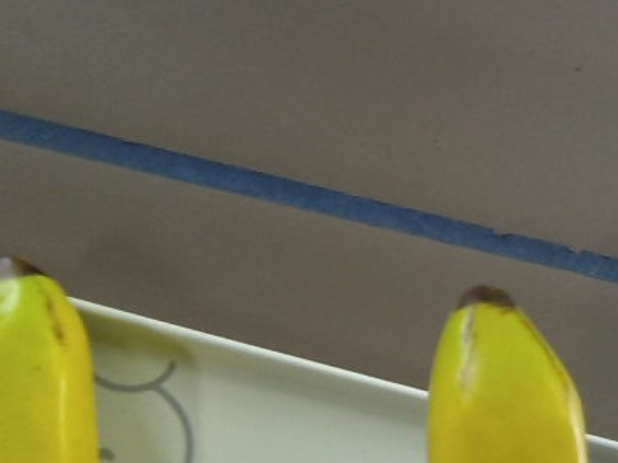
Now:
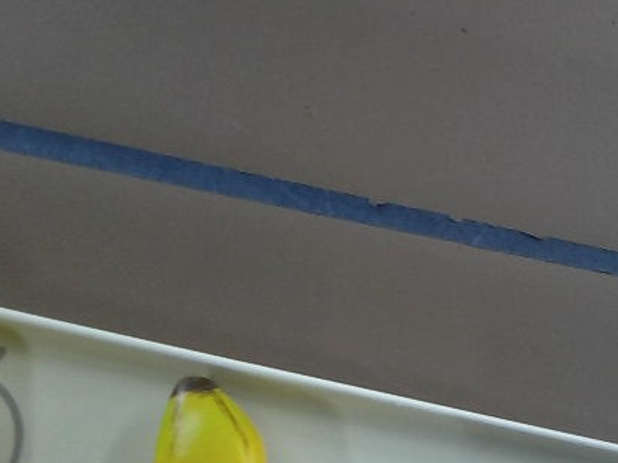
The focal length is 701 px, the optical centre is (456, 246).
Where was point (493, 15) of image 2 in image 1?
[607, 60]
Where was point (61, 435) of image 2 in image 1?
[223, 446]
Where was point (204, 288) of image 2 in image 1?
[349, 312]
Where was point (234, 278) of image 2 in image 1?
[376, 302]
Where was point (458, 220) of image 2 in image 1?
[578, 252]
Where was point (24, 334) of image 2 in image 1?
[194, 350]
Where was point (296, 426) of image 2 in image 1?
hidden
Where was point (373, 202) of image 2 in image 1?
[500, 234]
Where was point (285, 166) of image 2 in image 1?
[421, 199]
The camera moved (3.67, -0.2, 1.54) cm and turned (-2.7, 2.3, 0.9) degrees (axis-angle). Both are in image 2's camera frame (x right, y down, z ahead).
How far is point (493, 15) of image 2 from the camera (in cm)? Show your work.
Match in image 1: (607, 60)
Lens distortion: small
With the camera's turn undone = (607, 60) rotated by (2.7, -2.3, -0.9) degrees = (576, 24)
Shift in x = 576 − 493 = 83 px
Pixels from centre = 576 − 456 = 120 px
Depth = (focal length × move right − pixels from centre × move ahead) / shift = (701 × 3.67 − 120 × 1.54) / 83 = (2572.67 − 184.8) / 83 = 2387.87 / 83 = 28.8 cm
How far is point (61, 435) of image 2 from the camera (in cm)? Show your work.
Match in image 1: (223, 446)
Lens distortion: small
With the camera's turn undone = (223, 446) rotated by (2.7, -2.3, -0.9) degrees = (197, 417)
Shift in x = 197 − 61 = 136 px
Pixels from centre = 197 − 456 = -259 px
Depth = (focal length × move right − pixels from centre × move ahead) / shift = (701 × 3.67 − (-259) × 1.54) / 136 = (2572.67 − (-398.86)) / 136 = 2971.53 / 136 = 21.8 cm
